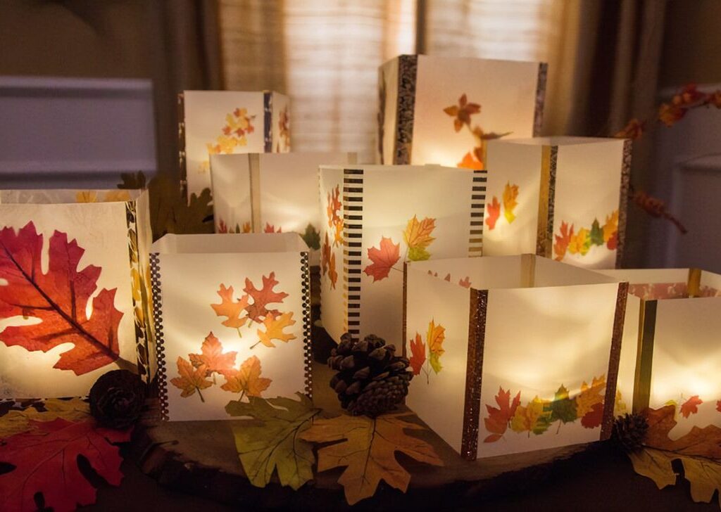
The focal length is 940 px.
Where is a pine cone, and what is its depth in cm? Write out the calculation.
Position in the image: (368, 375)
Edge pixels: (339, 343), (395, 408)
Apparent size = sqrt((395 - 339)^2 + (408 - 343)^2) = 86 px
Real size: about 6.4 cm
Depth = focal length * real size / apparent size = 940 * 6.4 / 86 = 70.0 cm
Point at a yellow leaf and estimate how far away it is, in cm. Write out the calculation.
Position in the image: (369, 451)
Edge pixels: (300, 435), (441, 460)
Apparent size = sqrt((441 - 300)^2 + (460 - 435)^2) = 143 px
Real size: about 10.2 cm
Depth = focal length * real size / apparent size = 940 * 10.2 / 143 = 67.0 cm
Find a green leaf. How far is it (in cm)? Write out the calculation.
Position in the image: (274, 439)
Edge pixels: (262, 398), (293, 489)
Apparent size = sqrt((293 - 262)^2 + (489 - 398)^2) = 96 px
Real size: about 6.9 cm
Depth = focal length * real size / apparent size = 940 * 6.9 / 96 = 67.6 cm
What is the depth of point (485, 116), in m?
1.01
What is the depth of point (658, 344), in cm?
70.5
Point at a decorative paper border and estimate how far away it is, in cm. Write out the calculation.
Position in the image: (352, 246)
Edge pixels: (352, 170), (353, 338)
Apparent size = sqrt((353 - 352)^2 + (338 - 170)^2) = 168 px
Real size: about 14.2 cm
Depth = focal length * real size / apparent size = 940 * 14.2 / 168 = 79.5 cm
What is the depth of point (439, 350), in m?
0.70
